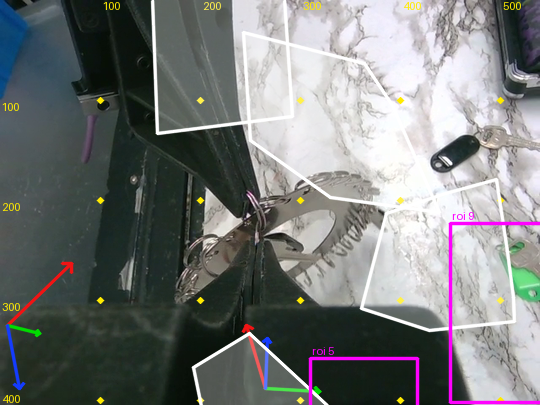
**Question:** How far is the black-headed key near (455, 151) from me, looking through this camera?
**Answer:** 31.7 cm

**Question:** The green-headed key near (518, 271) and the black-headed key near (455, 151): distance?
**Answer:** 11.9 cm

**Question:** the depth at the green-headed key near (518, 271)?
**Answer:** 26.8 cm

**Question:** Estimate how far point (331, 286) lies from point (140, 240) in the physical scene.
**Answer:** 23.8 cm

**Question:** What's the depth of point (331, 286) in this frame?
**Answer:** 31.4 cm

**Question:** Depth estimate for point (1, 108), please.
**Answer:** 61.6 cm

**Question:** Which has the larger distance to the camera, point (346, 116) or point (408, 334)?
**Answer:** Point (346, 116)

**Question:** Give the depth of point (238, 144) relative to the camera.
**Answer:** 14.2 cm

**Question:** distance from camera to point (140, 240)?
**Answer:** 40.3 cm

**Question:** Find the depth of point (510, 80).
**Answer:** 29.9 cm

